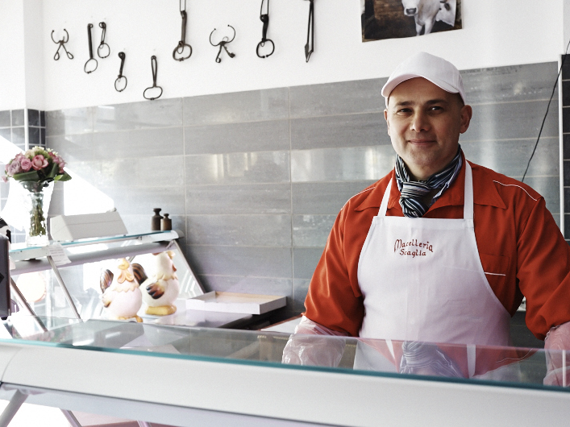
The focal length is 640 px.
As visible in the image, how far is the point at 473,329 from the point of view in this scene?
1650 mm

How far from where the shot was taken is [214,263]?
412 centimetres

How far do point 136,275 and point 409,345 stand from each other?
274 cm

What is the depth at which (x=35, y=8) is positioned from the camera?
448 centimetres

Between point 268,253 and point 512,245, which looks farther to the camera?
point 268,253

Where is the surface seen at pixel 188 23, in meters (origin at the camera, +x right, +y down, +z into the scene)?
(-0.63, -1.23, 4.10)

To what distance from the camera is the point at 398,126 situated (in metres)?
1.68

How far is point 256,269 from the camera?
3.99 meters

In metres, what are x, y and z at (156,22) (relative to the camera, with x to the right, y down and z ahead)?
(-0.85, -1.26, 4.17)

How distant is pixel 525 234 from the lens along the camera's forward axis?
157 centimetres

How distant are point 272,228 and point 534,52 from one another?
173 centimetres

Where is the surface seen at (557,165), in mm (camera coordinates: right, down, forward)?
(1362, -240, 3276)

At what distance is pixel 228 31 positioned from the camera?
156 inches

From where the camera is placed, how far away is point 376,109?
3.61 m

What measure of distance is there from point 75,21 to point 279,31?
1.58 metres

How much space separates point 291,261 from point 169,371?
9.66ft

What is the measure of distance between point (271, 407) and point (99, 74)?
3.93 m

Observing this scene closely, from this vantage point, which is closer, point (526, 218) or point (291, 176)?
point (526, 218)

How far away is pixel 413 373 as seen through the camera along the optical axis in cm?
87

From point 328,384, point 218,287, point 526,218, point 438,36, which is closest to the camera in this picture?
point 328,384

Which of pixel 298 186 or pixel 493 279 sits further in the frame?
pixel 298 186

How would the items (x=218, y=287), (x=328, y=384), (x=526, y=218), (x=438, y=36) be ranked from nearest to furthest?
1. (x=328, y=384)
2. (x=526, y=218)
3. (x=438, y=36)
4. (x=218, y=287)

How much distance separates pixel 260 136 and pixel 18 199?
6.23 ft
